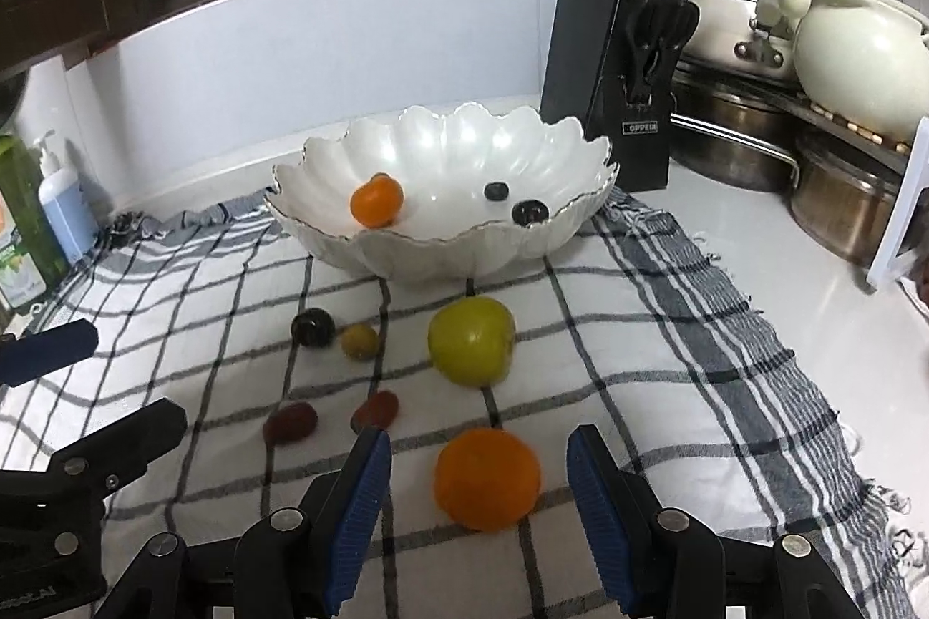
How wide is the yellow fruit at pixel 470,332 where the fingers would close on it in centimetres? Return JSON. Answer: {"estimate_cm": 4.4}
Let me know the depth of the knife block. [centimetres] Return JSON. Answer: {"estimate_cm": 34.8}
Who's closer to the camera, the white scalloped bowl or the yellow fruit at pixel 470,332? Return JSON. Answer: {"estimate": "yellow fruit"}
